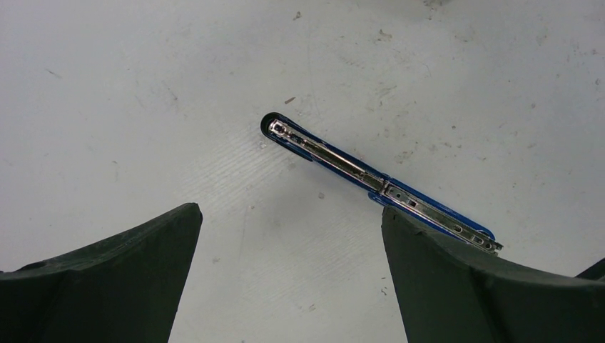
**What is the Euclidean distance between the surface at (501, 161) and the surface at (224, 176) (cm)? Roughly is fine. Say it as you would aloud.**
Thirty-one centimetres

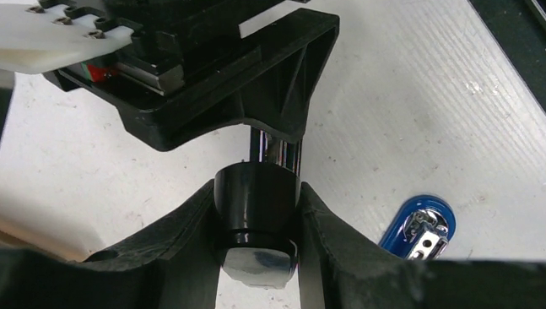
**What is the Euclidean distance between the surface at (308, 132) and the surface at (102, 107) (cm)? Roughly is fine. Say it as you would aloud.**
Eighteen centimetres

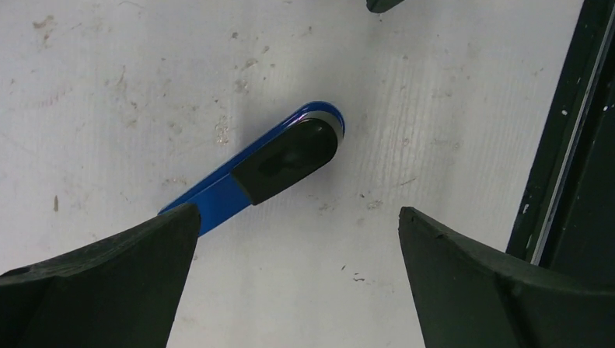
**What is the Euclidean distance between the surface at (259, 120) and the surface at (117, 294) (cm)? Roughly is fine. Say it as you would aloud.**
Seventeen centimetres

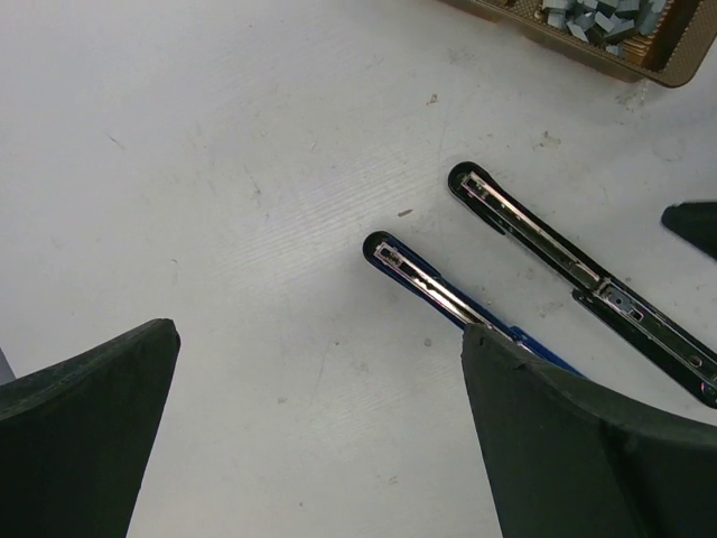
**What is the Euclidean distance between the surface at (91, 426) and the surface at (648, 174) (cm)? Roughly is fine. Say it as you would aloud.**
Forty-two centimetres

